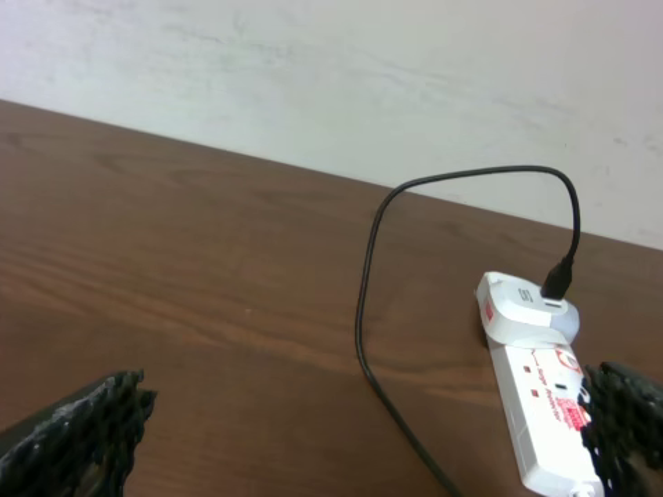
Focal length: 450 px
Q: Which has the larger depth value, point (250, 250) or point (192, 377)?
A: Point (250, 250)
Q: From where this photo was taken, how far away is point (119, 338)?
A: Approximately 12.6 in
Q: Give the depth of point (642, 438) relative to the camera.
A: Approximately 2.8 in
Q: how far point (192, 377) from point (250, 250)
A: Approximately 6.3 in
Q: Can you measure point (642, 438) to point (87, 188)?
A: Approximately 20.8 in
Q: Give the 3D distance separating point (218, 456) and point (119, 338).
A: Approximately 4.6 in
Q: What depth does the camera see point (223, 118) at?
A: Approximately 23.8 in
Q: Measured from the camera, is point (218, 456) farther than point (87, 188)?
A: No
